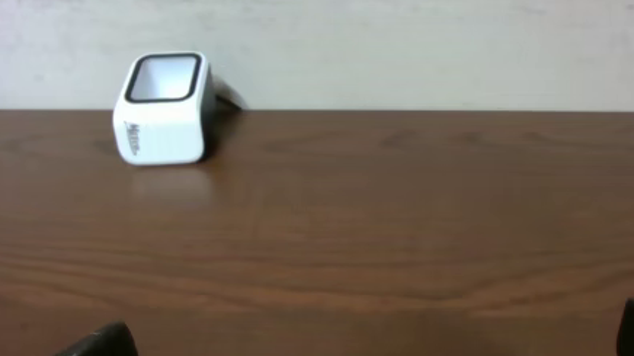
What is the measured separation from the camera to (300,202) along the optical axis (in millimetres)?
444

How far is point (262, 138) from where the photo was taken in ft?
1.840

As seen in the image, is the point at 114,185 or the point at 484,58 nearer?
the point at 114,185

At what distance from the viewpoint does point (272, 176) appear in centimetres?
48.7

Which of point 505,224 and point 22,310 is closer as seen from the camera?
point 22,310

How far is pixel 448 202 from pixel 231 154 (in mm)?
243

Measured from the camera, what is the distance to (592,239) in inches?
14.54

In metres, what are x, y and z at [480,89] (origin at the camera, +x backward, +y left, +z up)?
(-0.575, -0.206, 0.112)

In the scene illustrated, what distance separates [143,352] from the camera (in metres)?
0.308

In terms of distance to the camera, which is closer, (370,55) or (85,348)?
(85,348)

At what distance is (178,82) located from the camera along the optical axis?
52.0cm

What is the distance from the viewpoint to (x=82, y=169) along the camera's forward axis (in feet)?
1.708

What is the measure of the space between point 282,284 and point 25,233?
23.9 centimetres

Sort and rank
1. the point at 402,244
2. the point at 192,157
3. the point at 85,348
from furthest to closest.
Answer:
the point at 192,157 > the point at 402,244 > the point at 85,348

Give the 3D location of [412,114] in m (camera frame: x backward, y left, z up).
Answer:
(-0.603, -0.124, 0.083)

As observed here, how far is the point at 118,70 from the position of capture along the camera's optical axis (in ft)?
2.080

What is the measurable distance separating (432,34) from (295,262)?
33.2 centimetres

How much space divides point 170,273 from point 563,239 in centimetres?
31.5

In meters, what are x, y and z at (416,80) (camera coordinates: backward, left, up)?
(-0.582, -0.126, 0.122)

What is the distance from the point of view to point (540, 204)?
417 millimetres

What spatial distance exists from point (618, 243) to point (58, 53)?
2.191ft

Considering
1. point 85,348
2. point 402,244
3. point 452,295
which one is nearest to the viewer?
point 85,348

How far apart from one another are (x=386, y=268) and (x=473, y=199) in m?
0.126
